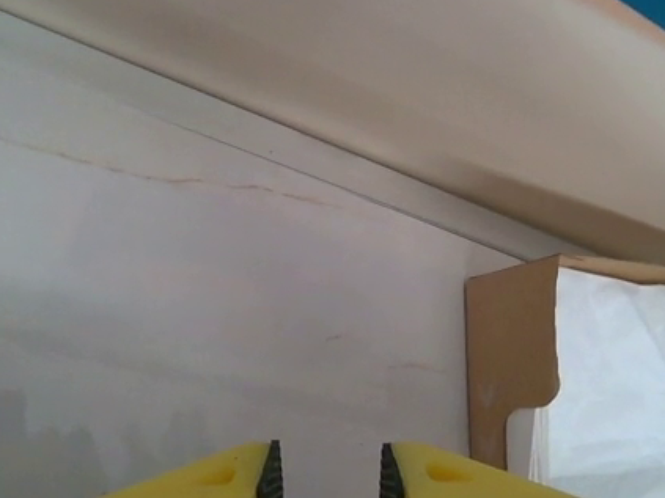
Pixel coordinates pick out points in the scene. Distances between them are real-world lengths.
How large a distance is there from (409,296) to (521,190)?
0.288 ft

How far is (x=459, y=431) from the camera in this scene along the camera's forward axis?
283 mm

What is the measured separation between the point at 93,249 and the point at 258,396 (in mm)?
83

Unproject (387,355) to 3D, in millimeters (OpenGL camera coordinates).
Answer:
(24, -47, -274)

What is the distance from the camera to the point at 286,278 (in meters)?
0.259

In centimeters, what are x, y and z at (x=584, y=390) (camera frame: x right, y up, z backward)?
(10.7, -6.0, -26.6)

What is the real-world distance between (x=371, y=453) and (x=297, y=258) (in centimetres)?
8.7

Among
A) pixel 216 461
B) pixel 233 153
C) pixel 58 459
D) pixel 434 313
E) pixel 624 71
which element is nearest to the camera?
pixel 216 461

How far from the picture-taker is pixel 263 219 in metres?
0.260

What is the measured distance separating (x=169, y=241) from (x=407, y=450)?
17.0 cm

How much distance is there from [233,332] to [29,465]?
83 mm

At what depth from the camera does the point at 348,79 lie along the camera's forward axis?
25.6 centimetres

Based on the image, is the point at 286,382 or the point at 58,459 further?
the point at 286,382

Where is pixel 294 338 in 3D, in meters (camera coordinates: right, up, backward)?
(-0.016, -0.037, -0.254)

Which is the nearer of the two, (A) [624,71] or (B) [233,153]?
(A) [624,71]

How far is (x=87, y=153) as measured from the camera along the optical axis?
0.748 ft

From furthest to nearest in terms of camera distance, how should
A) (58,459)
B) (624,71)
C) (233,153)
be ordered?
(233,153)
(624,71)
(58,459)

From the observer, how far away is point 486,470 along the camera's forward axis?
3.11 inches

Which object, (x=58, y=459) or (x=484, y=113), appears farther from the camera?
(x=484, y=113)

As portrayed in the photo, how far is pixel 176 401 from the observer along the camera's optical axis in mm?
223

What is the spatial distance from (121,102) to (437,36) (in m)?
0.124

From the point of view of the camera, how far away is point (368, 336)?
0.891ft

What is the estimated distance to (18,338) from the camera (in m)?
0.202
